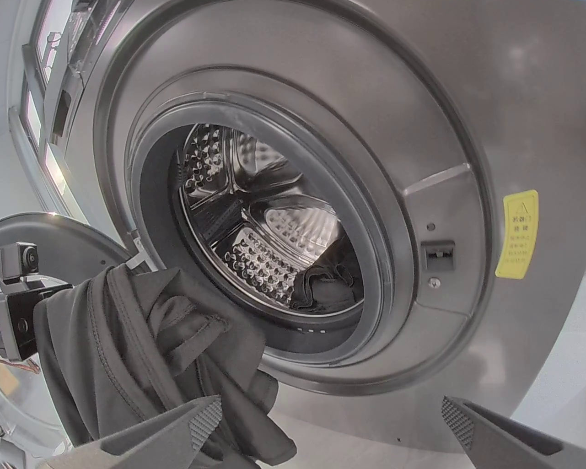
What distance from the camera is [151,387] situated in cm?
14.6

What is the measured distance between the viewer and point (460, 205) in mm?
111

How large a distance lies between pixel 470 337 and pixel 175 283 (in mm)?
240

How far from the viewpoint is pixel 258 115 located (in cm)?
14.4

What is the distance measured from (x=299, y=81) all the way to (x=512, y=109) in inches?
4.26

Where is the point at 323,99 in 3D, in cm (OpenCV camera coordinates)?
(1.5, -7.6, 12.6)

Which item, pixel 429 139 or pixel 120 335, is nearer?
pixel 429 139

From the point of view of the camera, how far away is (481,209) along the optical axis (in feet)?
0.338

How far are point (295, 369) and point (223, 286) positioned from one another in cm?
17.6

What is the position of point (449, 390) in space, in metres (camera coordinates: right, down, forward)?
(0.159, 0.156, 0.176)

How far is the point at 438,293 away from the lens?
14.3 cm

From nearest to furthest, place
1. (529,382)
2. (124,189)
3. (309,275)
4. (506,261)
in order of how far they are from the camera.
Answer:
(506,261) → (529,382) → (124,189) → (309,275)

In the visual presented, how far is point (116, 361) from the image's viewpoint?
139 millimetres

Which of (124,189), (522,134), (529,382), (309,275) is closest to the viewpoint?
(522,134)

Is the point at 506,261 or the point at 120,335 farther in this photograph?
the point at 120,335

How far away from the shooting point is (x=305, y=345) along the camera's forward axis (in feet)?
0.996

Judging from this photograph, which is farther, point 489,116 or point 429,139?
point 429,139

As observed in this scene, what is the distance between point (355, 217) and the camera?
5.78 inches

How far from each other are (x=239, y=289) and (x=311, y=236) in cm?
22.1

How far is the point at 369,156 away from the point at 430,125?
3.8cm

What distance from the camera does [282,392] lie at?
0.384 metres

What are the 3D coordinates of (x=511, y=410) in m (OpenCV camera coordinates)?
(0.238, 0.186, 0.147)

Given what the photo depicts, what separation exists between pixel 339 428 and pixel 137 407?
16.87 inches
